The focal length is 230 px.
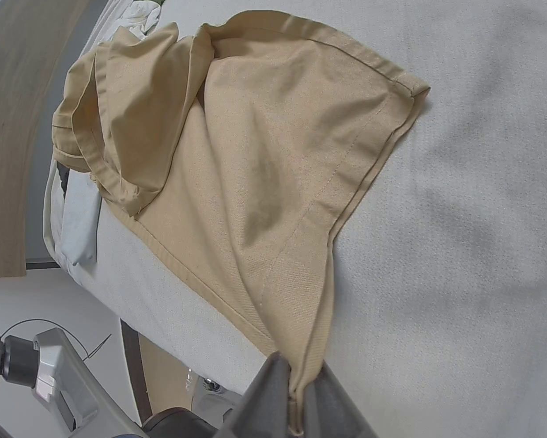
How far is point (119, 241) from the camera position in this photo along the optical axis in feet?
0.988

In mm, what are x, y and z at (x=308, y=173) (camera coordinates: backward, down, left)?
(-142, -28, -22)

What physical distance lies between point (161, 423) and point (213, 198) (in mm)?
317

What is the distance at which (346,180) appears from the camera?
0.440ft

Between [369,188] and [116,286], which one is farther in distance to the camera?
[116,286]

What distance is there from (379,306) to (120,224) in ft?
1.114

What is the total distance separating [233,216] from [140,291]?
0.220 m

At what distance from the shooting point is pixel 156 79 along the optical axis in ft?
0.572

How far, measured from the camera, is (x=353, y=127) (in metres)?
0.132

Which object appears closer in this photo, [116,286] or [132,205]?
[132,205]

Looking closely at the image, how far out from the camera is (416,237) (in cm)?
11.6

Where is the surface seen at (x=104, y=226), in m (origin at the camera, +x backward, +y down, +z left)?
(-0.337, 0.010, 0.284)

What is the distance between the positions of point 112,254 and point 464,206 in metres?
0.422

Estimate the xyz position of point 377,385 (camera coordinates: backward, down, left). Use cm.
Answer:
(-11.9, 11.0, -6.7)

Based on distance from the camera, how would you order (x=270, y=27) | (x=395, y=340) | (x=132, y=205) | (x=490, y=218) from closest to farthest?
(x=490, y=218) → (x=395, y=340) → (x=270, y=27) → (x=132, y=205)

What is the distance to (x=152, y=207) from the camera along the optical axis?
0.229 meters

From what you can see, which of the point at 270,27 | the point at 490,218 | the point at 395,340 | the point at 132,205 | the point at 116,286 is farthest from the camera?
the point at 116,286

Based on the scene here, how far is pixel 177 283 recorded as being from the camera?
0.224m

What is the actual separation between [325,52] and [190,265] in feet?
0.658

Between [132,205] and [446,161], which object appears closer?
[446,161]

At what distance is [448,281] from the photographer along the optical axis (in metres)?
0.104

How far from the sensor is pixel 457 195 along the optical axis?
10.4 centimetres

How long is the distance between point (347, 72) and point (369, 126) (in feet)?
0.140
